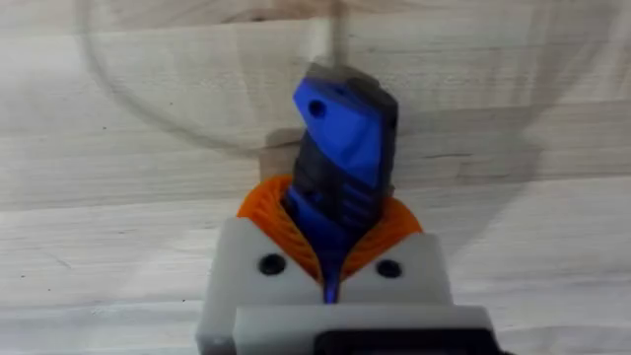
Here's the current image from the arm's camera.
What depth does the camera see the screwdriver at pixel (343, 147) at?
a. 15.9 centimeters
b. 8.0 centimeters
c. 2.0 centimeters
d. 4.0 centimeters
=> a
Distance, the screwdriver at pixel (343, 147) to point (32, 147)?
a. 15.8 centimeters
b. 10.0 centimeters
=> a
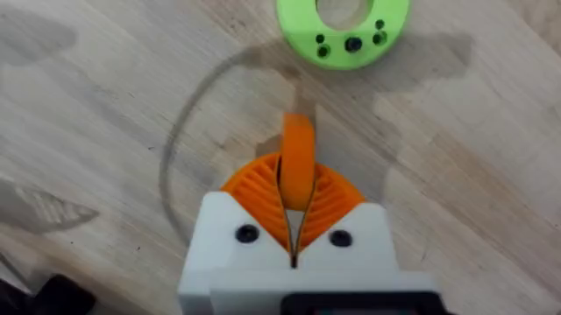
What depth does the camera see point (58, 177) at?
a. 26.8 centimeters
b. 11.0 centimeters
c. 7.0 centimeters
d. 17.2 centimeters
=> a
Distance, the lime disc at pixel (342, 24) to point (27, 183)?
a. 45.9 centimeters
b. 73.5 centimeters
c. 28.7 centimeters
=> c
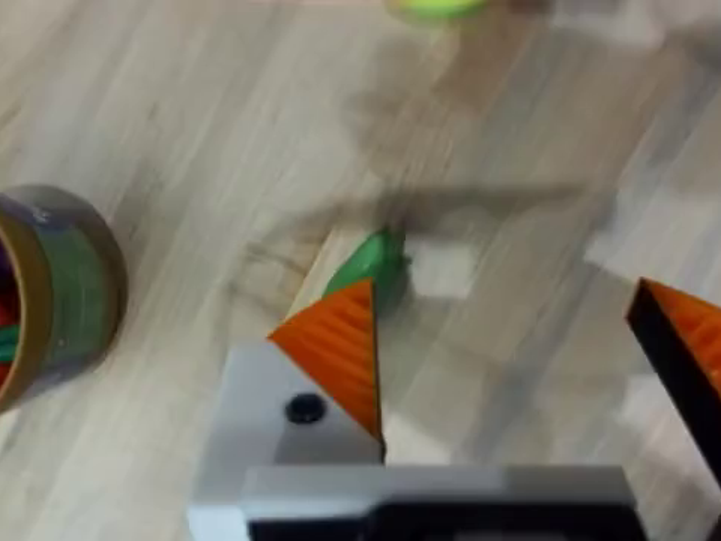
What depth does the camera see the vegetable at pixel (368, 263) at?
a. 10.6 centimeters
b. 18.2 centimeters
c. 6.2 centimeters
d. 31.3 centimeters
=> d
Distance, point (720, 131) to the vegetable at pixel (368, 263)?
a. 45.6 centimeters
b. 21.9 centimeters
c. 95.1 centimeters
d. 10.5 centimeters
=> b
